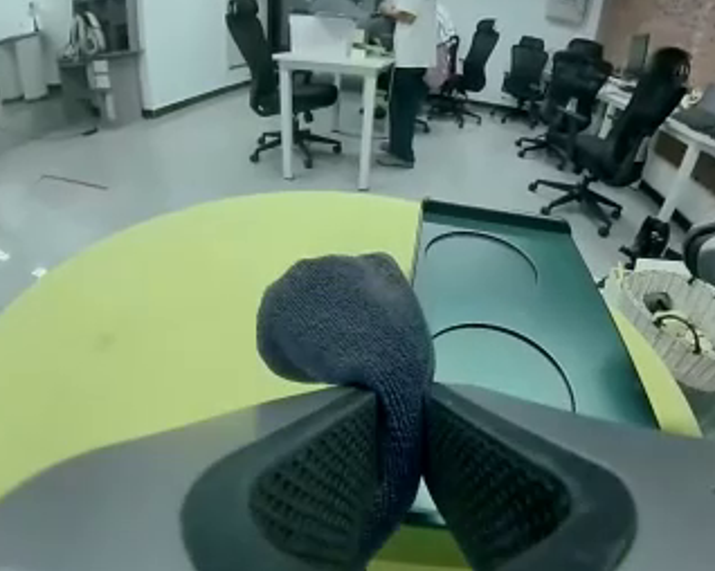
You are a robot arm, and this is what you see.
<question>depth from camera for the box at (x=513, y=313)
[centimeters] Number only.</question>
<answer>20.5</answer>
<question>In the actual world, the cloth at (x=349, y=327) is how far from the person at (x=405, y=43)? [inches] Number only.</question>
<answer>93.4</answer>
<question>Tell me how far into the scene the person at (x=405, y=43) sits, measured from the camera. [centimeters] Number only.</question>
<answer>185.2</answer>
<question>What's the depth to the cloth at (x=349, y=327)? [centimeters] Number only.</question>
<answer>10.4</answer>
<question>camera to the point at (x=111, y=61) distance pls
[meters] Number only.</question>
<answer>2.396</answer>
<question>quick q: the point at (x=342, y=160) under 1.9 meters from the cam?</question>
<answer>no</answer>
